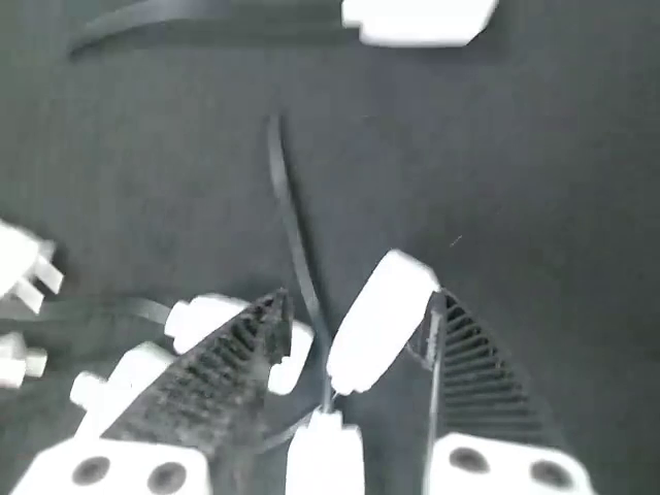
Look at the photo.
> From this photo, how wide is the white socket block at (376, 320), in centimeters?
About 2.4 centimeters, judging by the image.
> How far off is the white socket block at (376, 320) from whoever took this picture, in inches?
The camera is 6.8 inches from the white socket block at (376, 320).
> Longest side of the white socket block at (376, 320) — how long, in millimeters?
61 millimeters or so.
